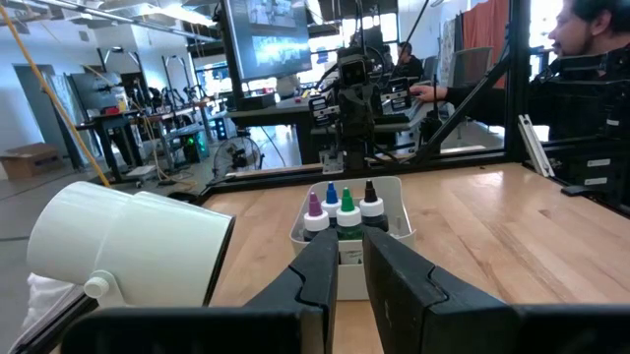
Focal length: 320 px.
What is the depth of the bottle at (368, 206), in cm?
37.6
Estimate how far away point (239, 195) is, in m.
0.781
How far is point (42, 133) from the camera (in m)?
4.877
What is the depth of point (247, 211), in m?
0.673
